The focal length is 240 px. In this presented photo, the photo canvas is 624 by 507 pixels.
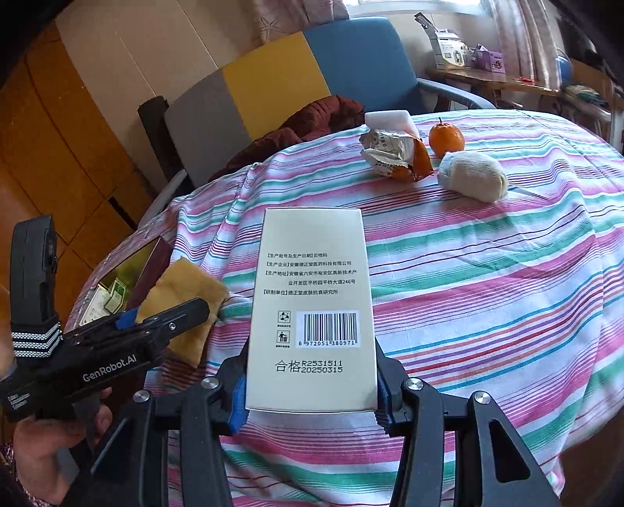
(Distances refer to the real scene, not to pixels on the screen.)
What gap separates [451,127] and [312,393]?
0.338 meters

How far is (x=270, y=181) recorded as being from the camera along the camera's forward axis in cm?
35.3

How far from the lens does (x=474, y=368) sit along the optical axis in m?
0.113

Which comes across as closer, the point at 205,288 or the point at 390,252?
the point at 205,288

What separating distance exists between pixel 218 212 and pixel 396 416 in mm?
389

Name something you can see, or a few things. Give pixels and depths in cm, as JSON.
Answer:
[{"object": "cream box", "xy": [312, 304], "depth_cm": 9.5}, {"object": "sponge", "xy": [183, 296], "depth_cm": 16.6}]

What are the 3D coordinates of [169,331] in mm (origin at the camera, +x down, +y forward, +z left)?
(38, 132, 91)

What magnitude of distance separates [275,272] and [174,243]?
280mm

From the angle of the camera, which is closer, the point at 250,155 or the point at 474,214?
the point at 474,214

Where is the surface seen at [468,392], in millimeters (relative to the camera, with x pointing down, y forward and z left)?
(71, 106, -93)

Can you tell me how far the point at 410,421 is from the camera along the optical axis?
6.0 cm

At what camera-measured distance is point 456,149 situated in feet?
0.783

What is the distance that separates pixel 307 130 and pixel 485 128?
0.473 m

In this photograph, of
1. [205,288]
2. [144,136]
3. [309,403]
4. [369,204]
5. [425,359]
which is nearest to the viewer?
[309,403]

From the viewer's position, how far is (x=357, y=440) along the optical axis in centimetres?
11.5

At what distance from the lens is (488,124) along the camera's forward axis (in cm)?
29.2

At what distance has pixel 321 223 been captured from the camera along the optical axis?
4.43 inches

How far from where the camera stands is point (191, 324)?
0.151m
